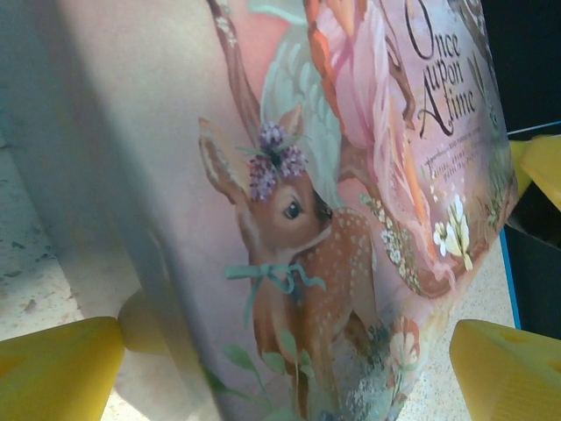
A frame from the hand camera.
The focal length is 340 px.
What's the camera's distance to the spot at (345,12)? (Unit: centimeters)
9.3

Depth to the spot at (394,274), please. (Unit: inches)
3.8

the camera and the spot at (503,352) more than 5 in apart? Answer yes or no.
No.

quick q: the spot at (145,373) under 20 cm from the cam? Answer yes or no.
Yes.

